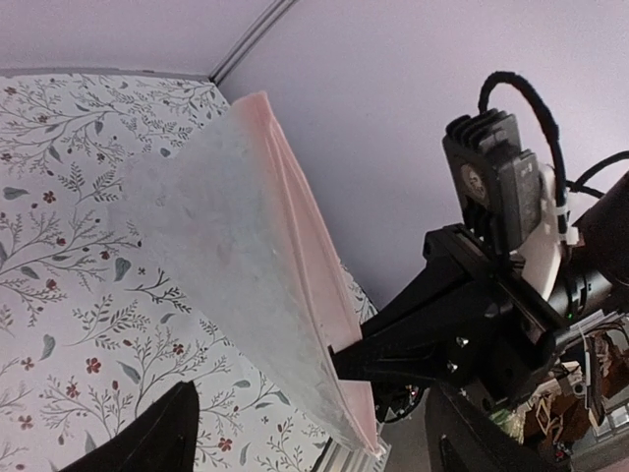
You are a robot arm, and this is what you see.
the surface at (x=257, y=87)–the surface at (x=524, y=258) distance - 76.1 centimeters
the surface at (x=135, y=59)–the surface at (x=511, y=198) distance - 68.2 centimeters
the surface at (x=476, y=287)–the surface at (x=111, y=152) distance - 47.5 centimeters
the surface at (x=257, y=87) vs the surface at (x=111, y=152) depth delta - 35.0 centimeters
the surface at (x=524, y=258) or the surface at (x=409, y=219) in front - the surface at (x=524, y=258)
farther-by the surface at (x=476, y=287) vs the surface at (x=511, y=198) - 3.8 centimeters
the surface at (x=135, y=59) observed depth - 53.7 centimeters
